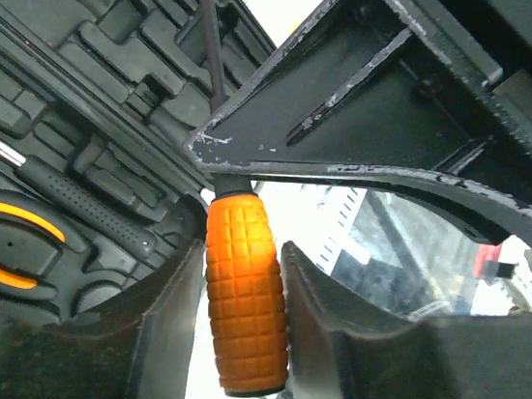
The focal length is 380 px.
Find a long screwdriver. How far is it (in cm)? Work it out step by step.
Location: (35, 172)
Opposite edges: (35, 189), (51, 166)
Size in pixels = √((51 − 35)² + (189 − 166)²) = 28 px
Actual size ≈ 1.8 cm
Depth = focal length × actual size / size in pixels = 380 × 1.8 / 28 = 24.4 cm
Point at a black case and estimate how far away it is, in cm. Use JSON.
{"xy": [73, 57], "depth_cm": 25.2}
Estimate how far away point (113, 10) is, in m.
0.270
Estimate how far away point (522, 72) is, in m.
0.102
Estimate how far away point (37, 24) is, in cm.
24.2
